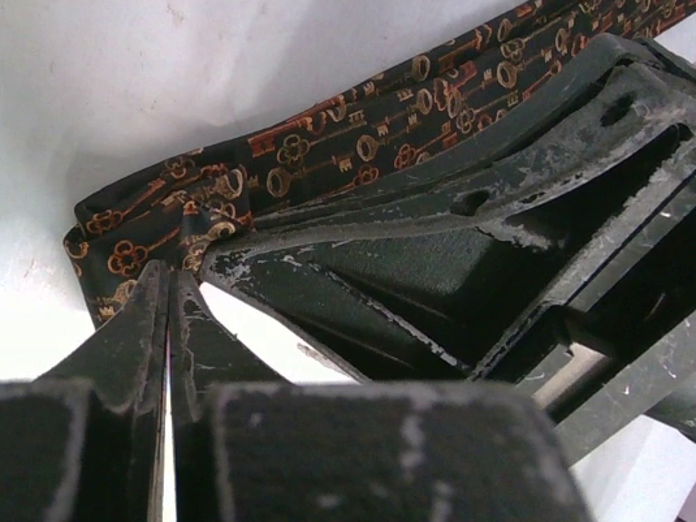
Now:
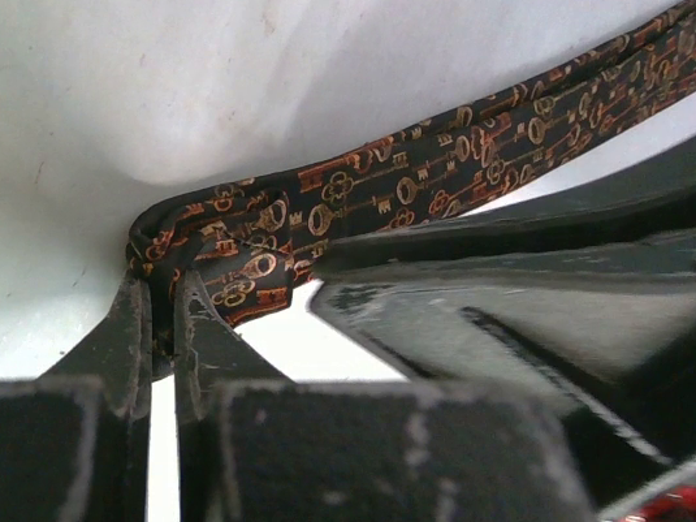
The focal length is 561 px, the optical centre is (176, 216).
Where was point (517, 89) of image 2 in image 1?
[479, 30]
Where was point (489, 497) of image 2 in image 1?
on the gripper
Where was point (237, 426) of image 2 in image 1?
on the gripper
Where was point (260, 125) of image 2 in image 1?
[186, 109]
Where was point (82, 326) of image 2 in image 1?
[40, 312]
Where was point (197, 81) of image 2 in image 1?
[111, 77]
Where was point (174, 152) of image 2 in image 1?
[102, 146]
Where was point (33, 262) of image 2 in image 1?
out of view
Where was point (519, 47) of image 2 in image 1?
out of view
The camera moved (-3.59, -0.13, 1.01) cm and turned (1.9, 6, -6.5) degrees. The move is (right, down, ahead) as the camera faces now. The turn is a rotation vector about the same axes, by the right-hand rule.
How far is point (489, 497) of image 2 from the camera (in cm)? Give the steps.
Same point in image 1: it moves with the camera, so can't triangulate
Depth by eye ≈ 3.0 cm
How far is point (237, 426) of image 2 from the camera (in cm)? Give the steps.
Same point in image 1: it moves with the camera, so can't triangulate
Depth by eye ≈ 4.0 cm
